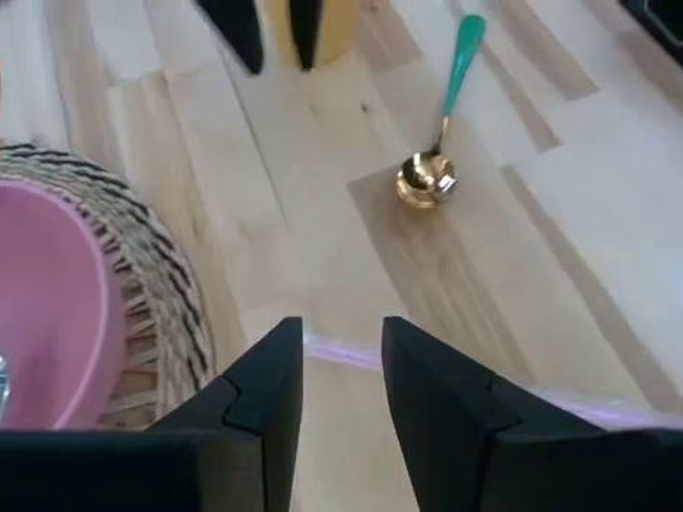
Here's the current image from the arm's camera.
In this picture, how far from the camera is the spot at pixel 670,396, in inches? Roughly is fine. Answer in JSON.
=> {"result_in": 9}
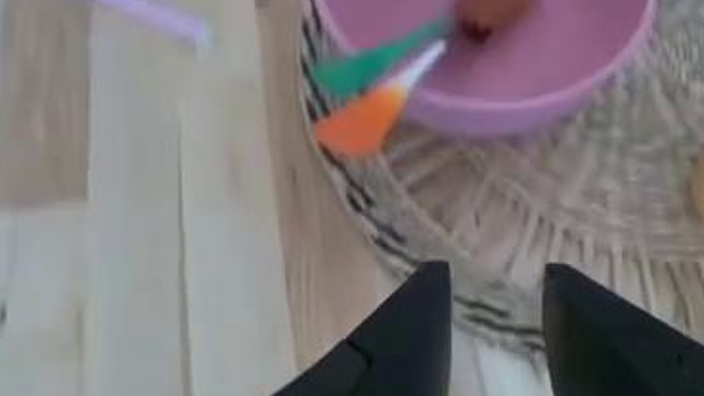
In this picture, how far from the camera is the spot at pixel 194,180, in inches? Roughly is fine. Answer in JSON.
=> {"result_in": 12}
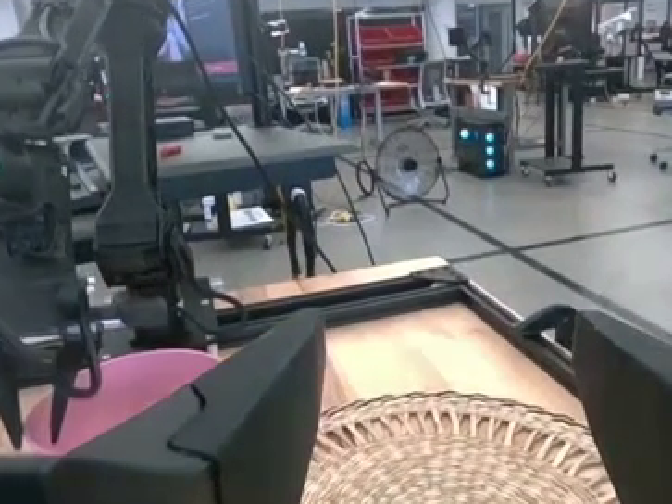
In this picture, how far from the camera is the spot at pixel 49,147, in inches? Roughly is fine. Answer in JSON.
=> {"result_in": 18}
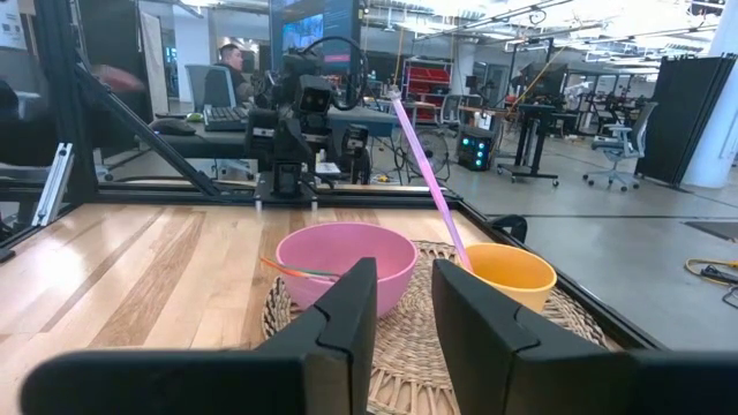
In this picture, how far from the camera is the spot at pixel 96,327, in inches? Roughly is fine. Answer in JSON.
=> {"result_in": 14}
